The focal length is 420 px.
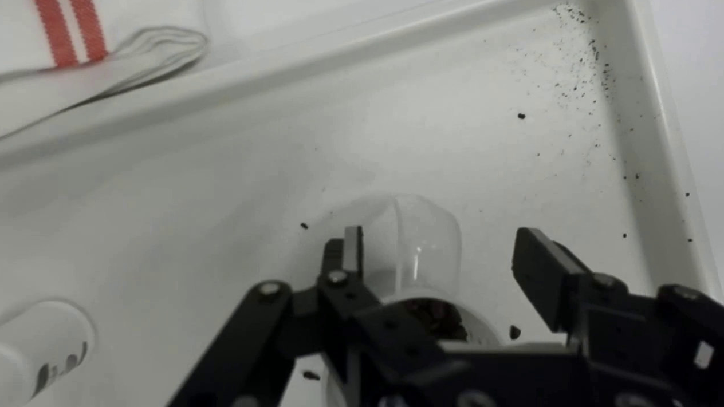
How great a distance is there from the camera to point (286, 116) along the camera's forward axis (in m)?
0.26

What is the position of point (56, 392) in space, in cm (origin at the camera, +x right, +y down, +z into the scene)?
(-18.4, 11.4, 25.3)

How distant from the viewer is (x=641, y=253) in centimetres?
26.7

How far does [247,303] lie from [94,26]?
18.6cm

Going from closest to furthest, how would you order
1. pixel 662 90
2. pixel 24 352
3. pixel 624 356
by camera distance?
1. pixel 624 356
2. pixel 24 352
3. pixel 662 90

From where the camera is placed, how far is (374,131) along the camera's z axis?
258 millimetres

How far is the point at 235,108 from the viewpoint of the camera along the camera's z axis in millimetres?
252

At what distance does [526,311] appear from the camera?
0.27 meters

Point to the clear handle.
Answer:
(427, 243)

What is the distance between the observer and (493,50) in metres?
0.26

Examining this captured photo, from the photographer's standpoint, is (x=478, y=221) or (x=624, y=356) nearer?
(x=624, y=356)

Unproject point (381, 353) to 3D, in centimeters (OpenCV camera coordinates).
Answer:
(0.4, 3.2, 9.0)

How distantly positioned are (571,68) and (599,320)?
0.21m

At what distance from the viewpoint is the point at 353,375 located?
0.355 feet

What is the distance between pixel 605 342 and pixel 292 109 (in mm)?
208

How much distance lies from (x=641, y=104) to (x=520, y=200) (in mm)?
87

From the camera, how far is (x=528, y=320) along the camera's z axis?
0.27 m

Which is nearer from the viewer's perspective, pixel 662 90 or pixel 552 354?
pixel 552 354
